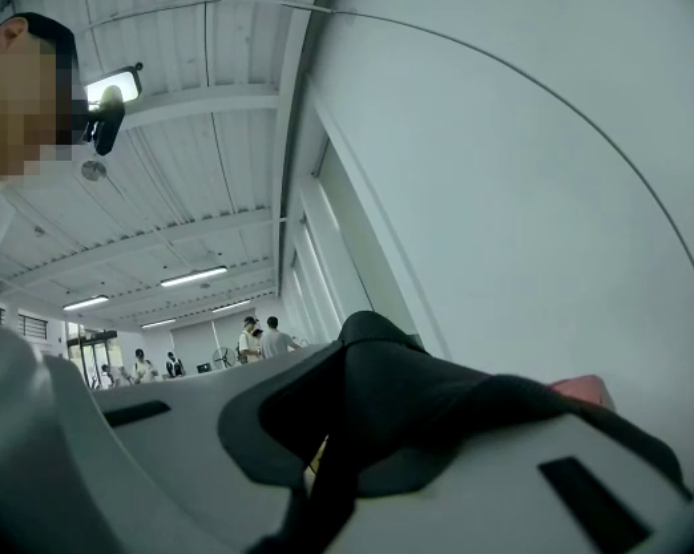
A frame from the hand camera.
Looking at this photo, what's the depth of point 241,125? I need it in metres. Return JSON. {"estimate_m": 1.367}
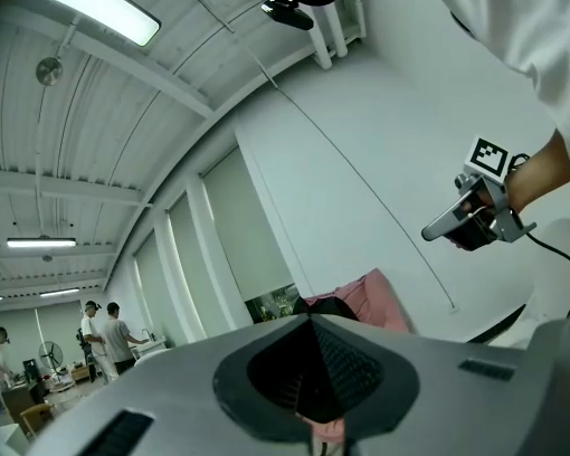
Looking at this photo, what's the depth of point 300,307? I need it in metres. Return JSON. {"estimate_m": 1.150}
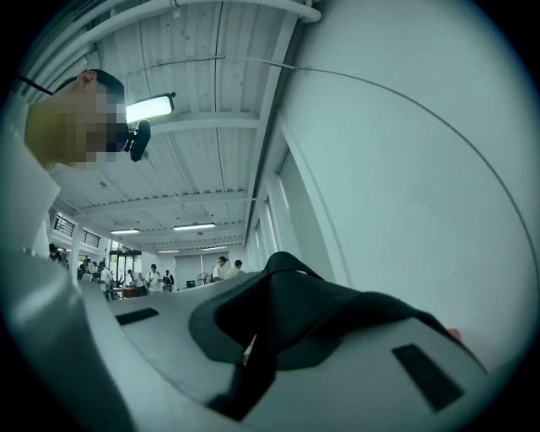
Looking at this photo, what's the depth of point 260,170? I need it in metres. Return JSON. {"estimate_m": 2.351}
